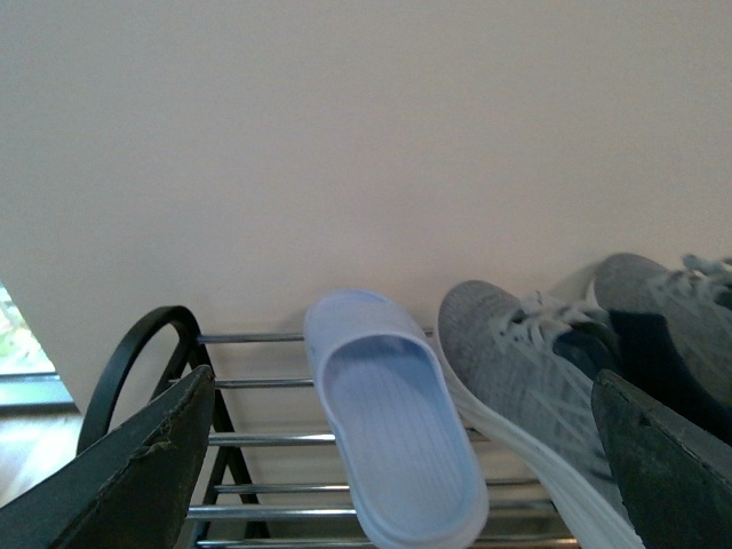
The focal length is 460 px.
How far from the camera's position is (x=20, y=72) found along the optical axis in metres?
0.349

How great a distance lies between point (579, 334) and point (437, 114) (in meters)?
0.209

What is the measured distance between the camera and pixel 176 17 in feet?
1.086

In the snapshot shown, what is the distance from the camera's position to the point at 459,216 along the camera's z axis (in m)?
0.415

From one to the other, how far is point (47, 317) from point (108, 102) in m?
0.245

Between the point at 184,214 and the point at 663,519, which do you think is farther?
the point at 184,214

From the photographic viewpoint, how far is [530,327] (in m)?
0.284

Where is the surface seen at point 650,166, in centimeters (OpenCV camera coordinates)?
(24.6, -9.8, 39.2)

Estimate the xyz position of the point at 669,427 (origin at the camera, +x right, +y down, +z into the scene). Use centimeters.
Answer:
(5.3, 2.6, 7.9)

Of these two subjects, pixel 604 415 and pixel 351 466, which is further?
pixel 351 466

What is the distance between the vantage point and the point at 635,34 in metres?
0.340

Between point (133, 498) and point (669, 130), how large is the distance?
1.475ft

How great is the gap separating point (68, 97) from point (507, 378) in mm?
394

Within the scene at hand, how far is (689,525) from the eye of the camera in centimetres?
7.4

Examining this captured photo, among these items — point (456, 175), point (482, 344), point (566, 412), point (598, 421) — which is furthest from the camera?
point (456, 175)

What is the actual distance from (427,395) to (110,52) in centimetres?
35.0

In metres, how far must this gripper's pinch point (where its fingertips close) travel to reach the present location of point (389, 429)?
0.227

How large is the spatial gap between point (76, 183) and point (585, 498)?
1.470 feet

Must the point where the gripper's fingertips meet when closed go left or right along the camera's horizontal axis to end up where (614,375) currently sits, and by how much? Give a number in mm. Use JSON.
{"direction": "right", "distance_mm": 44}

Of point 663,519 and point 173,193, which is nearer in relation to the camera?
point 663,519

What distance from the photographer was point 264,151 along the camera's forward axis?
1.251 feet

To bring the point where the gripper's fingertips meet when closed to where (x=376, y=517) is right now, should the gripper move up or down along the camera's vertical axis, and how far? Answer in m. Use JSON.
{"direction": "down", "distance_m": 0.114}

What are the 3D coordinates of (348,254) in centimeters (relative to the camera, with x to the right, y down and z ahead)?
(-1.7, -2.4, 43.2)

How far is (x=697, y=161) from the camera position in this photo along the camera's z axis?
0.389 meters

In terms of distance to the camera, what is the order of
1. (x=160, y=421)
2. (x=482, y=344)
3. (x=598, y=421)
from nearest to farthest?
(x=160, y=421) < (x=598, y=421) < (x=482, y=344)

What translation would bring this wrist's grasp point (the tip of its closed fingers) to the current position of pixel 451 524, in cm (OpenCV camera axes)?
(4.0, 11.4, 15.3)

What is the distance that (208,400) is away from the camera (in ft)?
0.315
